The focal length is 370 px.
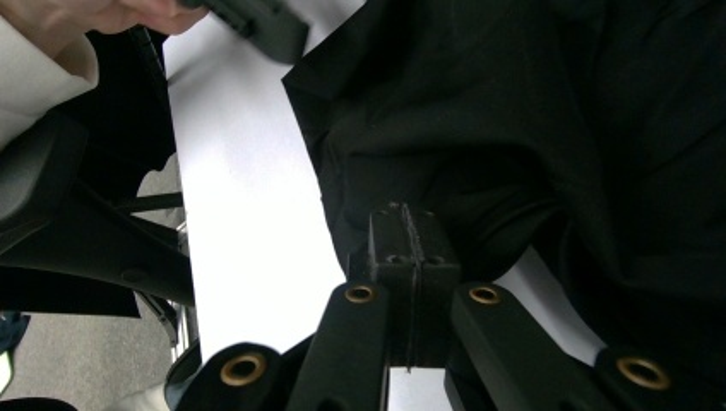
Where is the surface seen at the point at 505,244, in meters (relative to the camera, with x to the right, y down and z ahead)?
(0.038, 0.010, 0.097)

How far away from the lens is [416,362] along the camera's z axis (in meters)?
0.084

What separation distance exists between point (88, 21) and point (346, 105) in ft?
0.526

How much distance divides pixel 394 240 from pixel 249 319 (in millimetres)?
107

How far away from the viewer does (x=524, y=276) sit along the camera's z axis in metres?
0.108

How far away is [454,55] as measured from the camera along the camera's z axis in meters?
0.149

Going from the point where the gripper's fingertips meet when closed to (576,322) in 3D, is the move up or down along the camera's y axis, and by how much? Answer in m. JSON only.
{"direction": "down", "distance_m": 0.021}

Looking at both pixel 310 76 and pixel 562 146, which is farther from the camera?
pixel 310 76

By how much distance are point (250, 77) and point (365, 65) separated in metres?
0.096

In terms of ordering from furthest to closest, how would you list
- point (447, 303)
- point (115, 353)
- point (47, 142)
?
point (115, 353) → point (47, 142) → point (447, 303)

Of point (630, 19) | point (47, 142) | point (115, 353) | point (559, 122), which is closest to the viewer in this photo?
point (559, 122)

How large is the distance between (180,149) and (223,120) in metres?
0.043

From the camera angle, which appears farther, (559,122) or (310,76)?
(310,76)

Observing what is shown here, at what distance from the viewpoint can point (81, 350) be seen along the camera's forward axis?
1523 millimetres

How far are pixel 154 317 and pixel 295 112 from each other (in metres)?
1.398

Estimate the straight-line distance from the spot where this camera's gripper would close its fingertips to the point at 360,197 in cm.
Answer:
3.6

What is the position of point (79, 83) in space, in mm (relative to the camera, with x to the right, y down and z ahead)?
(-180, -79, 235)

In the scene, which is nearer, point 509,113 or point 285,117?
point 509,113

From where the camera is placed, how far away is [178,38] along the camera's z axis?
324mm

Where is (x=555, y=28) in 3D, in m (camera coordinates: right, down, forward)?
(0.064, -0.058, 0.121)

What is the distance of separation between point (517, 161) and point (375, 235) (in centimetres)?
5.1

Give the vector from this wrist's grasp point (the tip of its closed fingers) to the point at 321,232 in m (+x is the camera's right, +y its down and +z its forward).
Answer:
(-0.026, 0.003, 0.048)

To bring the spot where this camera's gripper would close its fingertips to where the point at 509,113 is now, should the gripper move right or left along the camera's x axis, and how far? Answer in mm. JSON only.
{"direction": "right", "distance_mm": 35}

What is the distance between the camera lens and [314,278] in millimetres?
155

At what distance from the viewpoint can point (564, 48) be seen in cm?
11.8

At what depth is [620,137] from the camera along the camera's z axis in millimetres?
96

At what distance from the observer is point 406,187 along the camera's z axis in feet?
0.436
